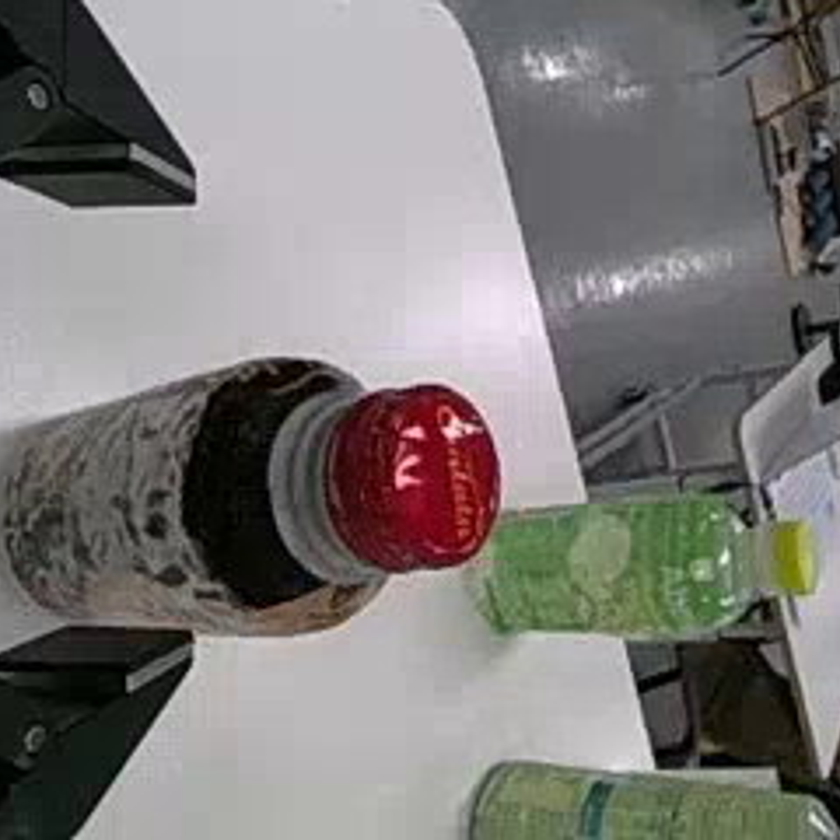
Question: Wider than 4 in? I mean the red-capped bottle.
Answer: no

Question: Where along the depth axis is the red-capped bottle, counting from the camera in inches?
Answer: approx. 5.8 in

